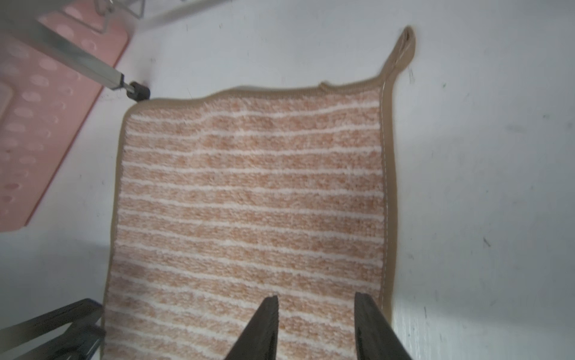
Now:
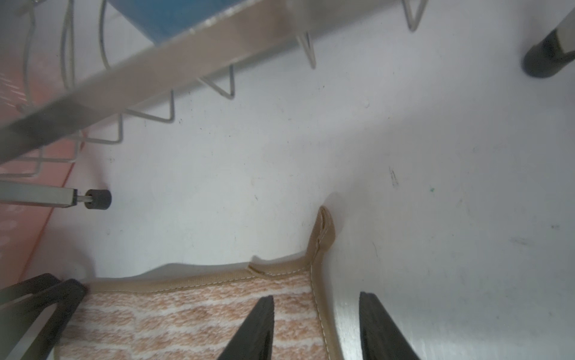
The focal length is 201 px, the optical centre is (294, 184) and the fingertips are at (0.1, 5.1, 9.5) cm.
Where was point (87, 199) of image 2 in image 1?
[130, 89]
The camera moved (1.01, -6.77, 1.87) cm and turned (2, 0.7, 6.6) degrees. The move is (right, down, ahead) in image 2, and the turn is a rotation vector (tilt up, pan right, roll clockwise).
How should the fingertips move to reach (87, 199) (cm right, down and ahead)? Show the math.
Same point in image 1: (130, 89)
Lens distortion: small, but non-square pixels can throw off triangulation
Depth by eye ≈ 15.8 cm
Right of the camera = (x - centre x) * depth / focal length = (87 - 294) * 15.8 / 201 = -16.3 cm
Down from the camera = (y - centre y) * depth / focal length = (199 - 184) * 15.8 / 201 = 1.2 cm
Offset = (right, down, depth) - fingertips = (-16.3, 1.2, 15.8) - (0.1, 5.1, 9.5) = (-16.4, -3.9, 6.3) cm
If I closed now, would that point be between the fingertips? no
